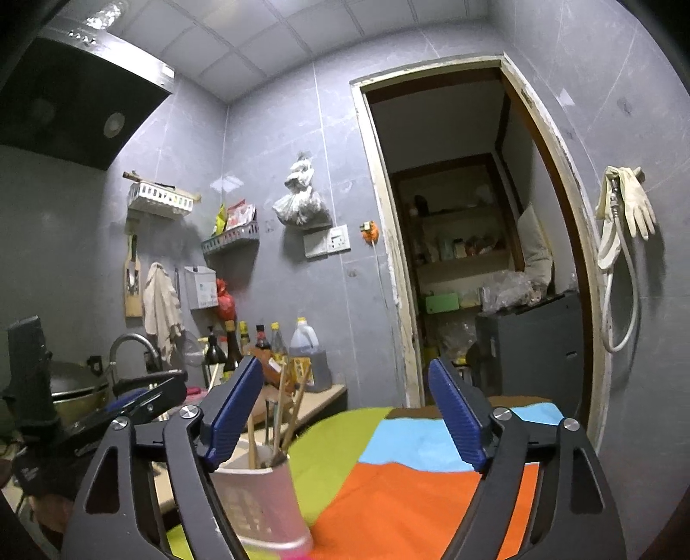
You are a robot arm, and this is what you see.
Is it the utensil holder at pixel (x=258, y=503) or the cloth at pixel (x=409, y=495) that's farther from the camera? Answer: the cloth
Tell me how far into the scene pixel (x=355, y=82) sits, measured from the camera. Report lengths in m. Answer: 0.924 metres
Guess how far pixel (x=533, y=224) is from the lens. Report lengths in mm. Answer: 1286 millimetres
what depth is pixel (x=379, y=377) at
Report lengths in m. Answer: 0.840 metres
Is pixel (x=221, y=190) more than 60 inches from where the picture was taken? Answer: no
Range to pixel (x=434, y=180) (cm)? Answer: 203.4 centimetres
